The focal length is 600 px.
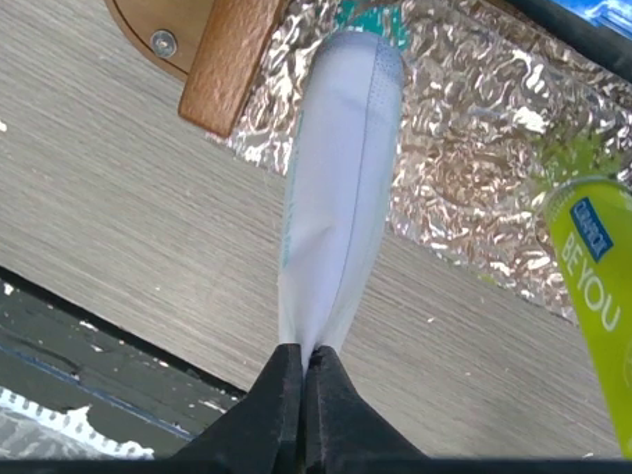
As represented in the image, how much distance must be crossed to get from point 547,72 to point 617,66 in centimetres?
10.4

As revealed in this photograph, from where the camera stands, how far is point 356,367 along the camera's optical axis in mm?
389

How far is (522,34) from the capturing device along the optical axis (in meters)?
0.227

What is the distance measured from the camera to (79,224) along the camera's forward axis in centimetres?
36.0

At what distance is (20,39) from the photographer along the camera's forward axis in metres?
0.305

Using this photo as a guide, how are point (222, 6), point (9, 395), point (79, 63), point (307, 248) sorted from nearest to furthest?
point (307, 248) → point (222, 6) → point (79, 63) → point (9, 395)

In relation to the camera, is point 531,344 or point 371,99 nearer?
point 371,99

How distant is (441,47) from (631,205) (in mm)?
77

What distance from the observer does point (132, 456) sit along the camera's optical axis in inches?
18.46

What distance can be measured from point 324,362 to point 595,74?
0.165m

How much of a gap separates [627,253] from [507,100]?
0.061m

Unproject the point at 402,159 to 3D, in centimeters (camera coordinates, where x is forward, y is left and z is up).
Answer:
(20.7, -2.9, 2.6)

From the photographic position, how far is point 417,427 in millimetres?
411

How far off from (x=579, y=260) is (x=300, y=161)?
0.297 feet

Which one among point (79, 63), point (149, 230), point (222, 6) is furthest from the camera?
point (149, 230)

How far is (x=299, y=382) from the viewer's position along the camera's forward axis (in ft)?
0.360

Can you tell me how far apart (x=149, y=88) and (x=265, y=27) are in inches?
5.81

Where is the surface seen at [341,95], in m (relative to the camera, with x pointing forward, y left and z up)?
(0.181, -0.007, 0.042)

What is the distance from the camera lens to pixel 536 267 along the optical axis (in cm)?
22.1

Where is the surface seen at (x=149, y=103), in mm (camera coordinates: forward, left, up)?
(313, 86, 68)

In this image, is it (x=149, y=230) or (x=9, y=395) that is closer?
(x=149, y=230)

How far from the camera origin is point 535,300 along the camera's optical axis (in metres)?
0.229

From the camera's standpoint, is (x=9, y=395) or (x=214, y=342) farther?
(x=9, y=395)
